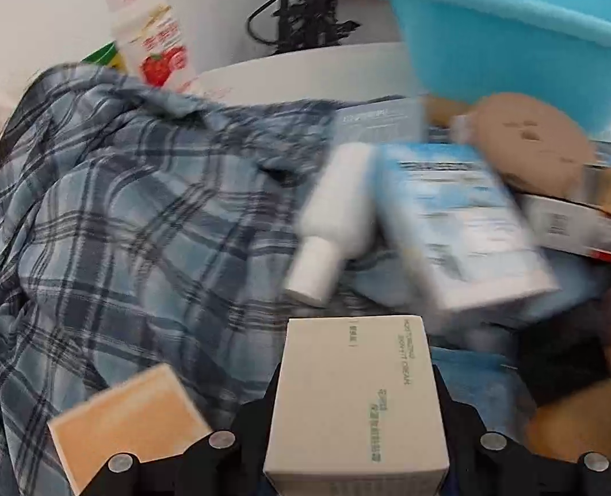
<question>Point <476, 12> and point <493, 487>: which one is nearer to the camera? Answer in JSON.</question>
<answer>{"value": "point <493, 487>"}</answer>
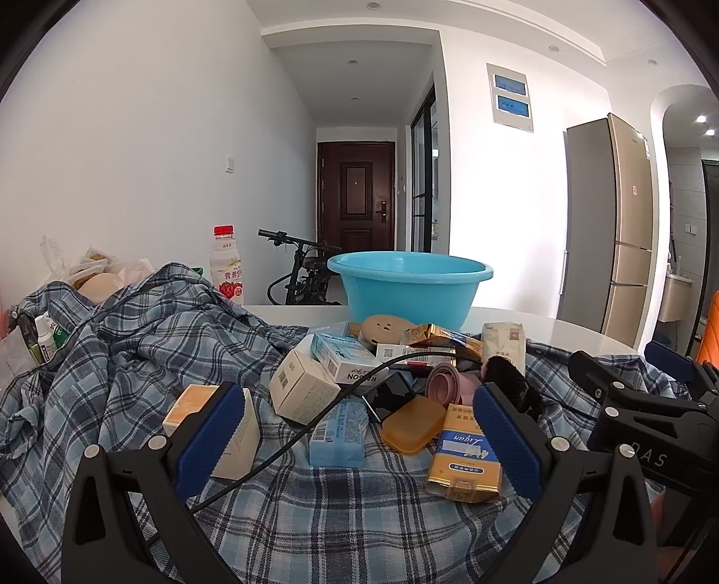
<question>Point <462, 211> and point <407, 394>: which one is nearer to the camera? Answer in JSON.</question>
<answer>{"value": "point <407, 394>"}</answer>
